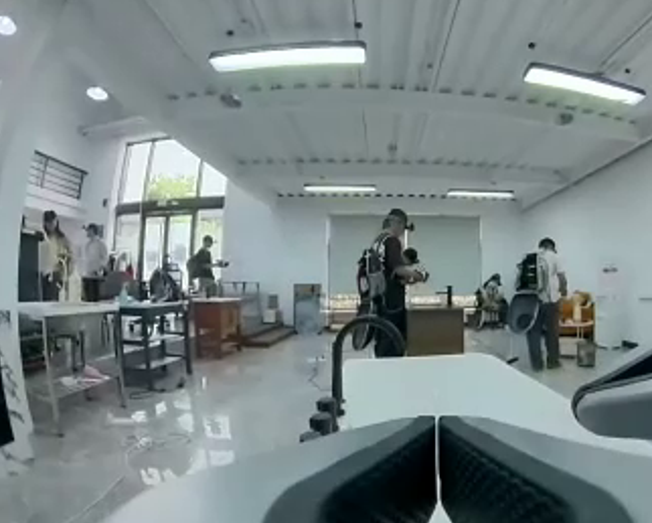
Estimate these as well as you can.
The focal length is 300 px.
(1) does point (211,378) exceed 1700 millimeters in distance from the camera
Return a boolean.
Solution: True
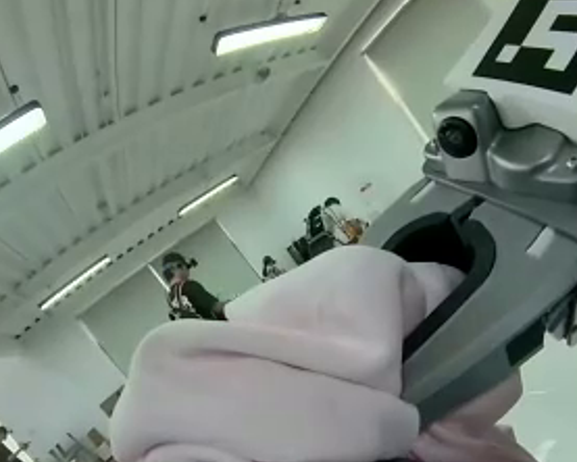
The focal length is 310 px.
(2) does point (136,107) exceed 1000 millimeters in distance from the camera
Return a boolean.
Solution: True
